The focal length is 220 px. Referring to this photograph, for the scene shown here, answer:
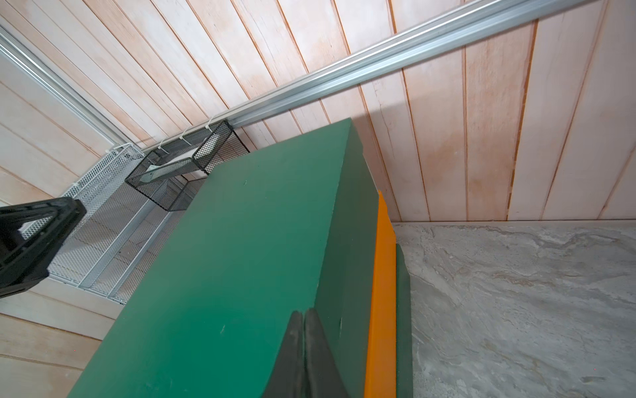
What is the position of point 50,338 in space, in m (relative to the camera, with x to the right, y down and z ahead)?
(-0.630, 0.330, 0.549)

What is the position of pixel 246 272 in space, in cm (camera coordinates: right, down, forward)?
(-4.8, 5.8, 18.2)

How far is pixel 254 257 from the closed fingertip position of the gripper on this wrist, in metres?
0.10

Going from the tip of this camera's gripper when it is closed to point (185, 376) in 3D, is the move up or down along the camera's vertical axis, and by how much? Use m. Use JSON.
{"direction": "down", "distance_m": 0.067}

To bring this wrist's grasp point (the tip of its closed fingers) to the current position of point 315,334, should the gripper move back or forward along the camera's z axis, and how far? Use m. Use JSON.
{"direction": "back", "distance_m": 0.018}

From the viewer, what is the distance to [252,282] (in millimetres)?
174

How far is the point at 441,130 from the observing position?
1.262ft

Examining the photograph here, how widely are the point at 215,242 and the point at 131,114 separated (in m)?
0.60

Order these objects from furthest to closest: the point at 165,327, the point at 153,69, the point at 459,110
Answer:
the point at 153,69, the point at 459,110, the point at 165,327

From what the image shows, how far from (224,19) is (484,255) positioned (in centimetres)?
60.9

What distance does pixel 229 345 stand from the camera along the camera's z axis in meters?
0.15

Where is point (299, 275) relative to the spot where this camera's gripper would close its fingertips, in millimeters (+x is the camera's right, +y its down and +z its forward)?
(-5, 2, 63)

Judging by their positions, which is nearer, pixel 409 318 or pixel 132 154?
pixel 409 318

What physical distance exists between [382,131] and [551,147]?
0.25 metres

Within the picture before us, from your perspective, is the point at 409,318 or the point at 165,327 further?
the point at 409,318

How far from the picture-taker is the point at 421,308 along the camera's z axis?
0.42m

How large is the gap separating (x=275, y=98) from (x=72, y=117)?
0.61 metres

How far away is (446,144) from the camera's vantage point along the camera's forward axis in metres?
0.40

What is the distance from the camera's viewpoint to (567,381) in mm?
295

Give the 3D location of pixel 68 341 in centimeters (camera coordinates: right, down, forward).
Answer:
(-61.1, 35.1, 57.4)

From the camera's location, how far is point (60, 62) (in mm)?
549

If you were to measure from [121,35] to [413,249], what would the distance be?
2.408 ft

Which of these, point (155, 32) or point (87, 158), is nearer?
point (155, 32)

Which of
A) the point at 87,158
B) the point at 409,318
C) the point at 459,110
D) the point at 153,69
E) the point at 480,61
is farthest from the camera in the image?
the point at 87,158

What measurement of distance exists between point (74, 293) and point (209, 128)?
0.56m

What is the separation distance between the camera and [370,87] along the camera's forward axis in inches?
14.74

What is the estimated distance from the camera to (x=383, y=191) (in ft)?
1.75
